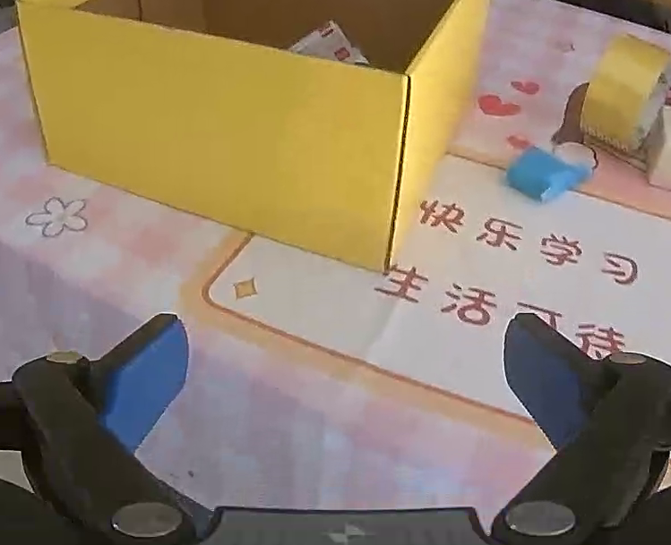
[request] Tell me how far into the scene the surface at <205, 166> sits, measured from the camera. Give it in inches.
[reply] About 14.1in
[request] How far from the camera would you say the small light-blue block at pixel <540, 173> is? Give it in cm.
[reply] About 40.8cm
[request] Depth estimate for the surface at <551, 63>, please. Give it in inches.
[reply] About 22.2in
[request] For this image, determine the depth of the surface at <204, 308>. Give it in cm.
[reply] About 33.9cm
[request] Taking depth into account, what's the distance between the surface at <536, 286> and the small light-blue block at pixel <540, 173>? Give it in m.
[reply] About 0.088m
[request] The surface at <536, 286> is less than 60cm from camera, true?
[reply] Yes
